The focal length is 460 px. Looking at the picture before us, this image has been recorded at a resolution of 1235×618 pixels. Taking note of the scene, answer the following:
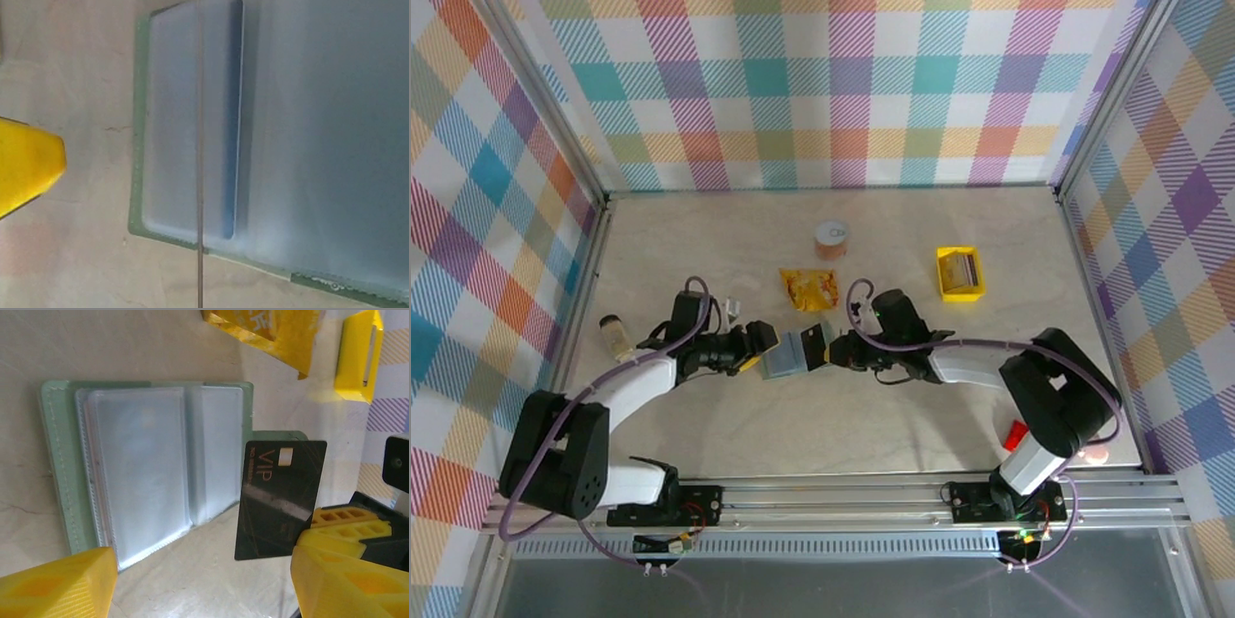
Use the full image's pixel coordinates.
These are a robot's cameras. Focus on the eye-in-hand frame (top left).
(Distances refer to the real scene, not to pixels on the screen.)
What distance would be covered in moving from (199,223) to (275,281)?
0.122 ft

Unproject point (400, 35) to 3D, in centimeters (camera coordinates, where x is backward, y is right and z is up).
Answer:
(-12.5, 5.1, 3.1)

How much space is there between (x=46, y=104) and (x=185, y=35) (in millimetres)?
180

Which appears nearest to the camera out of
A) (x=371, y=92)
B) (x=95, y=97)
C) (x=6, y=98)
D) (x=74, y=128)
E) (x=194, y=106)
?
(x=371, y=92)

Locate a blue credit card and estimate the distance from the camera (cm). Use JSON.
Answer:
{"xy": [229, 119], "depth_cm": 17.0}

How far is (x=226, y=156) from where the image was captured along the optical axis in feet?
0.558

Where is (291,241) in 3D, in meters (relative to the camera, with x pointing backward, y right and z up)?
(-0.146, 0.028, -0.028)

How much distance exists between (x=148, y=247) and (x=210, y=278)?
0.159 feet

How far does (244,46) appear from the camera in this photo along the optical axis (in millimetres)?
167

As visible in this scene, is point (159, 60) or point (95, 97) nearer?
point (159, 60)

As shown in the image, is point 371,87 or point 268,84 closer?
point 371,87

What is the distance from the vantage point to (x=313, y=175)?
0.142m

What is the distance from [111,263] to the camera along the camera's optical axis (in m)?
0.252

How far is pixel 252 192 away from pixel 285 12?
59 millimetres

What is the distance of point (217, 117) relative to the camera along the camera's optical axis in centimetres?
17.4

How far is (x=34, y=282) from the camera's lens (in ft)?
1.124

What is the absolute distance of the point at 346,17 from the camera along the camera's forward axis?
13.8cm

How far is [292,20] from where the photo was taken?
151mm
